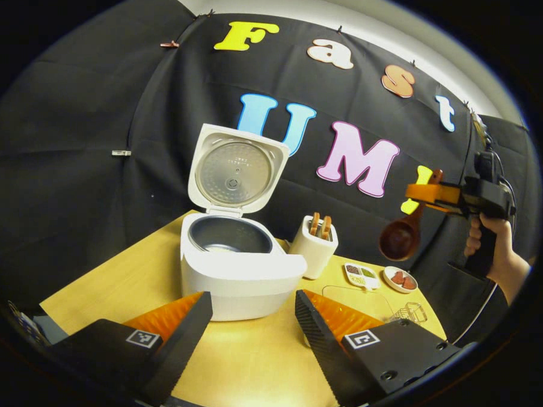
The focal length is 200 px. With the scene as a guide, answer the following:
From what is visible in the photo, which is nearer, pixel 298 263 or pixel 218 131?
pixel 298 263

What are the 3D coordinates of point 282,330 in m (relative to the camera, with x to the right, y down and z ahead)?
(0.034, 0.323, 0.343)

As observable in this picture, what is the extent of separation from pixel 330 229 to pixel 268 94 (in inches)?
25.78

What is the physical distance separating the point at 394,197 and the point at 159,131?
1140mm

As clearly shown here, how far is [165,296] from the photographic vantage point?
33.4cm

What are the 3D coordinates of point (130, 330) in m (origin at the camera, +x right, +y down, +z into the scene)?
(-0.072, 0.077, 0.058)

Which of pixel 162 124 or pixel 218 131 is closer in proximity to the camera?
pixel 218 131

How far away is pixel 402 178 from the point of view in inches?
29.81

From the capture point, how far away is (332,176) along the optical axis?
2.545 feet

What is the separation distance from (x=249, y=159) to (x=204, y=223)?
0.215 meters

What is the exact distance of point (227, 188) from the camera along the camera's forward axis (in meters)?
0.493

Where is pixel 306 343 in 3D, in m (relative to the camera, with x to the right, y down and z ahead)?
(0.087, 0.344, 0.308)

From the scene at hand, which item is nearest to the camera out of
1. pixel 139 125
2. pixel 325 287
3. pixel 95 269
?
pixel 95 269

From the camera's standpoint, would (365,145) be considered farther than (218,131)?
Yes

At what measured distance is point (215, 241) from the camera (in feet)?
1.622

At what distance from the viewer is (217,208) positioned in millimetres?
506

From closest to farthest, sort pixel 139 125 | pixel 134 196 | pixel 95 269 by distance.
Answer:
pixel 95 269 < pixel 139 125 < pixel 134 196

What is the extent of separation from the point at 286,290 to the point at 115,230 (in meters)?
0.914

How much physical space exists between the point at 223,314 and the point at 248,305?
0.053m

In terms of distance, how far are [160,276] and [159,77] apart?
3.122 feet

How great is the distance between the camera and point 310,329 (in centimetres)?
10.0

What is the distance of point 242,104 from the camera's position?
2.278 feet

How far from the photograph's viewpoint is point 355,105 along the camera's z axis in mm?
684
